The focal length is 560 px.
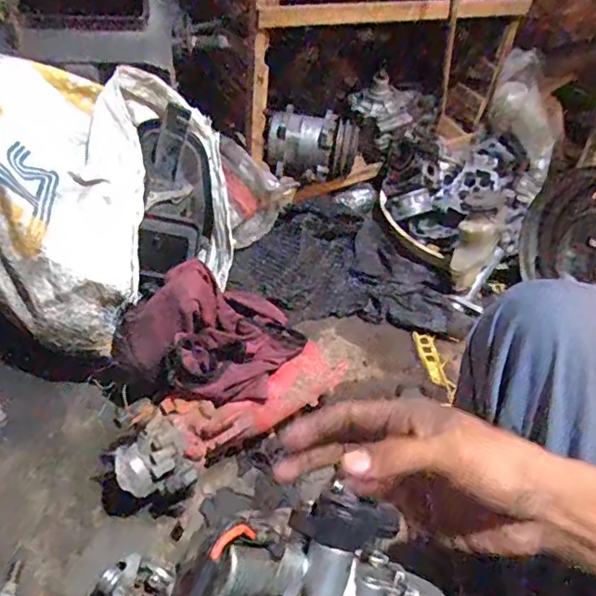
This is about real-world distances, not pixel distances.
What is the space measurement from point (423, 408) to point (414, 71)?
39.61 inches

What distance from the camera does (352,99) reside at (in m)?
1.16

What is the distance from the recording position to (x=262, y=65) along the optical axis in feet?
3.19

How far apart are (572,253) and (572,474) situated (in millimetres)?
764

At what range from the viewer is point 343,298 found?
1.09 meters

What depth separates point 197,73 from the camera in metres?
1.10

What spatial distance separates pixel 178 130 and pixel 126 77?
4.15 inches

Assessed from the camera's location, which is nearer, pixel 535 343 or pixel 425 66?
pixel 535 343

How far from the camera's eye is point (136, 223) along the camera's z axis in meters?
0.79

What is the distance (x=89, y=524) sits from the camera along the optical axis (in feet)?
2.47

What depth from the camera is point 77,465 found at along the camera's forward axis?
2.647 feet

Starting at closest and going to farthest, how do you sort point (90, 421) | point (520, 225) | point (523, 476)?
point (523, 476), point (90, 421), point (520, 225)

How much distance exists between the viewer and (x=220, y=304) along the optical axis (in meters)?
0.81

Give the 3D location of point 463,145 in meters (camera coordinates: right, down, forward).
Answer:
(0.382, -0.352, 1.297)

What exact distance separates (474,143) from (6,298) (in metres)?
1.02

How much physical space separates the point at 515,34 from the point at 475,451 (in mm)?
1107

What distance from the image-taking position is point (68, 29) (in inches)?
38.11

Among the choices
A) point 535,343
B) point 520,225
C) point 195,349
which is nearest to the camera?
point 535,343

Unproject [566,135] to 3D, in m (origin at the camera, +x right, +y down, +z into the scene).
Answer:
(0.600, -0.364, 1.255)

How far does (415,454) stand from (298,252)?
842 millimetres

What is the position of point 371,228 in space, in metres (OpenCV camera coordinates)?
(0.155, -0.146, 1.183)

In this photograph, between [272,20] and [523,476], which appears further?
[272,20]

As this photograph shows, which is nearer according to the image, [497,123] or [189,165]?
[189,165]
